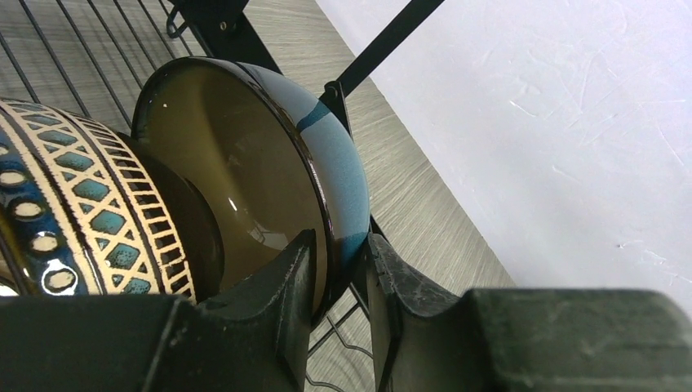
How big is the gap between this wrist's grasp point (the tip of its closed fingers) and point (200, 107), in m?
0.084

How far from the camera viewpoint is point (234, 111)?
0.151 metres

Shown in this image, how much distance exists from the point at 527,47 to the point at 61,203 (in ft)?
1.625

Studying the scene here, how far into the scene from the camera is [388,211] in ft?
1.220

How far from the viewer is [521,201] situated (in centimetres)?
49.4

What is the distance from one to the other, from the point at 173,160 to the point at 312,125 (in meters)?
0.082

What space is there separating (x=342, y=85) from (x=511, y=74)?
13.30 inches

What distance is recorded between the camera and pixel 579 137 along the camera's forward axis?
440 millimetres

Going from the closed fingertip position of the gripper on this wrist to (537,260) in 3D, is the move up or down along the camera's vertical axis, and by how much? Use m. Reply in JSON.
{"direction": "down", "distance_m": 0.074}

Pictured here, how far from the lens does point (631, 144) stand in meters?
0.419

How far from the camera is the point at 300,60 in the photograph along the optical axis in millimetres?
401

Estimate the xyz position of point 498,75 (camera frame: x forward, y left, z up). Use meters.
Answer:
(0.457, -0.199, 0.160)

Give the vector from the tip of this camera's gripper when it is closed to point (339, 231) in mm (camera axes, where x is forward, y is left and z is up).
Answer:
(-33, 0, 7)

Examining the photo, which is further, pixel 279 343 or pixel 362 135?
pixel 362 135

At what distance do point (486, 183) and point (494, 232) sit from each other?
74mm

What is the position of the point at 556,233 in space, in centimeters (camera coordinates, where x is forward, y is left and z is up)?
(49.0, -29.4, -4.9)

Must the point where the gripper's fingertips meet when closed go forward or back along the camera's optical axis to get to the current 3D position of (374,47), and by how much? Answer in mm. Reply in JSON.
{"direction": "forward", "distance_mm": 39}

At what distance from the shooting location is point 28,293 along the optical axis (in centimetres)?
6.2

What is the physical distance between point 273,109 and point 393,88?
0.437 metres

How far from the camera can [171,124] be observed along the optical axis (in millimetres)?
159

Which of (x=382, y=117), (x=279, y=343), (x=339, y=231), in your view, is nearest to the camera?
(x=279, y=343)

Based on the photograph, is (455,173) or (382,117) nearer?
(382,117)

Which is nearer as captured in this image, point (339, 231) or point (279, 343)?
point (279, 343)

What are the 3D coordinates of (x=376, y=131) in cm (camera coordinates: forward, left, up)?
(44.2, -3.9, 8.3)

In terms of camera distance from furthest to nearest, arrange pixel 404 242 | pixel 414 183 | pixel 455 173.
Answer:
1. pixel 455 173
2. pixel 414 183
3. pixel 404 242

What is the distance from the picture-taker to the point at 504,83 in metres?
0.456
